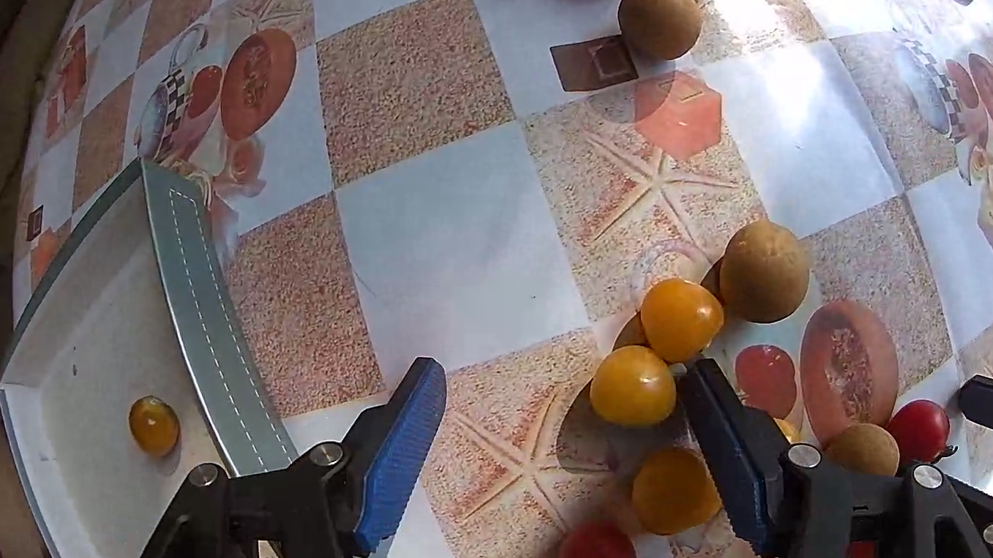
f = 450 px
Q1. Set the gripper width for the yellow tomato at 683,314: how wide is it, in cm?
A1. 2.1 cm

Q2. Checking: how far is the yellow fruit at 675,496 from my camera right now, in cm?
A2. 9.7 cm.

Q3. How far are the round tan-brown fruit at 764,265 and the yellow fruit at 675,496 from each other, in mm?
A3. They're about 62 mm apart.

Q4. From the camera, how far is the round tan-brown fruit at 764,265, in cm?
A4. Roughly 10.6 cm from the viewpoint.

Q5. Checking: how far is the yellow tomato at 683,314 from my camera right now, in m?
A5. Looks like 0.109 m.

